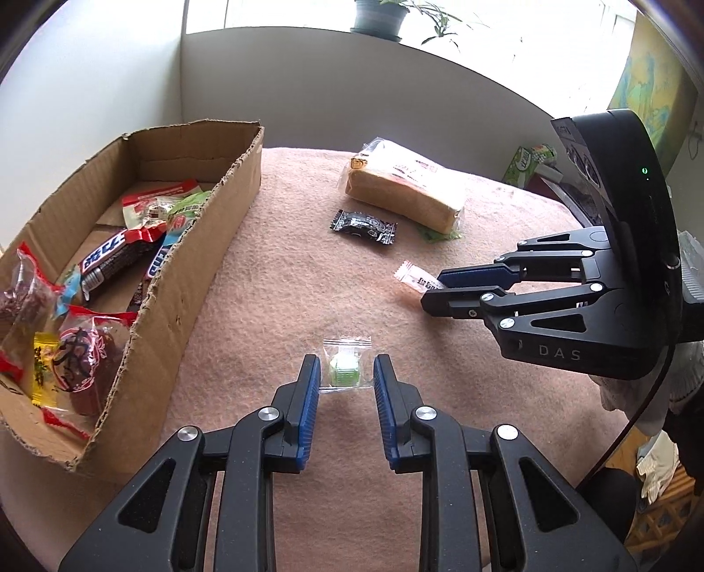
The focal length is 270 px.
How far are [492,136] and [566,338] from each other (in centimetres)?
94.4

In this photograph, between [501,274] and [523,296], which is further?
[501,274]

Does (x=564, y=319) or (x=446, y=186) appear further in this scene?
(x=446, y=186)

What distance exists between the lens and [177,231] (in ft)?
0.42

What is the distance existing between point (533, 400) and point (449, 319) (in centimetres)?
9.0

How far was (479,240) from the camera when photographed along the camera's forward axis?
0.25m

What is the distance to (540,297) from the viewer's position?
0.347 ft

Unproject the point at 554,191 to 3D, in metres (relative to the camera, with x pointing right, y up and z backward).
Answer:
(0.690, 0.336, -0.660)

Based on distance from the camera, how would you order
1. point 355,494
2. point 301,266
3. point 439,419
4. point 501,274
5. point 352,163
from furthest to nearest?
point 352,163 > point 301,266 > point 501,274 > point 355,494 > point 439,419

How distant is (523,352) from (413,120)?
31.06 inches

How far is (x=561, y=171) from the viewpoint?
2.689ft

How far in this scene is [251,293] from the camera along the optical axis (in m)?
0.16

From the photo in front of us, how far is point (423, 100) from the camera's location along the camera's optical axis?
61.0 centimetres

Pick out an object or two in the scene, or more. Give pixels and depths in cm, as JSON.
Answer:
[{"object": "cardboard box", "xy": [185, 282], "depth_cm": 11.1}]

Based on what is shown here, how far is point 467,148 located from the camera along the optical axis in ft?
2.48

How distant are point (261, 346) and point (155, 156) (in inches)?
9.01

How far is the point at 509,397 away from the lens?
0.15 m

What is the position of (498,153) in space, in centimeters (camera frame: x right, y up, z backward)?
(55.0, 50.5, -77.6)
